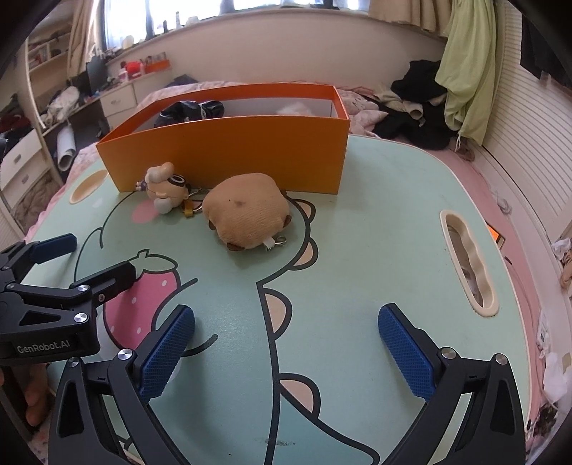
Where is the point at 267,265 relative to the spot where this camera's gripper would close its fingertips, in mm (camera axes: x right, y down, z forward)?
(-11, -22, 11)

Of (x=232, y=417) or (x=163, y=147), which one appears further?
(x=163, y=147)

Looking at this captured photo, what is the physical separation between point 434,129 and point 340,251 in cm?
109.1

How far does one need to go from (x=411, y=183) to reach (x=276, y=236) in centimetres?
15.7

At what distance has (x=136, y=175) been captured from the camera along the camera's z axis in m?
0.180

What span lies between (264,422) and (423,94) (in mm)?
1351

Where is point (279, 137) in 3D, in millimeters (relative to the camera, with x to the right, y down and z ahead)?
(-3, -75, 144)

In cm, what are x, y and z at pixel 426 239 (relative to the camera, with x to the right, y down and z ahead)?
(11.5, -0.2, 15.1)

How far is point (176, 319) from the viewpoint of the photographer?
93 millimetres

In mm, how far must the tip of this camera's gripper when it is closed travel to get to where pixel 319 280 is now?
25

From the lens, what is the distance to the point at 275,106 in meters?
0.231

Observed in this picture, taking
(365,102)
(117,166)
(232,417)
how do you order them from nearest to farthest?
(232,417) < (117,166) < (365,102)

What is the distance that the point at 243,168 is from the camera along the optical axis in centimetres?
17.0

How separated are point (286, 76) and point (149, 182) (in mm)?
1368

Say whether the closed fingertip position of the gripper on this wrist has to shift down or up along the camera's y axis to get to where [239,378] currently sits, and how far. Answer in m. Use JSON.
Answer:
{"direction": "down", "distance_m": 0.033}

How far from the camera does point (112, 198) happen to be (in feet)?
0.650

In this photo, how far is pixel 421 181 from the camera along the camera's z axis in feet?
0.660

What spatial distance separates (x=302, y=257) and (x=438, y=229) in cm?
12.5

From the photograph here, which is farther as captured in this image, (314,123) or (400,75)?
(400,75)

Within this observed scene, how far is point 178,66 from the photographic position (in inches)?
41.02

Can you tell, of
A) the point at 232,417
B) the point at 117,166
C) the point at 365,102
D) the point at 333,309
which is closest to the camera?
the point at 232,417

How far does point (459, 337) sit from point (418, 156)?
0.773 feet

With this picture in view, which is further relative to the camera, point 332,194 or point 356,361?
point 332,194

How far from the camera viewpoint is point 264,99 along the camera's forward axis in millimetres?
227

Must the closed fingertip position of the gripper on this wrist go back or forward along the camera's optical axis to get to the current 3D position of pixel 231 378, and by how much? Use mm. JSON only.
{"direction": "back", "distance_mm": 34}

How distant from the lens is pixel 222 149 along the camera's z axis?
0.510 feet

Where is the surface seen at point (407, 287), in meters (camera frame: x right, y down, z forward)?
(0.081, 0.029, 0.126)
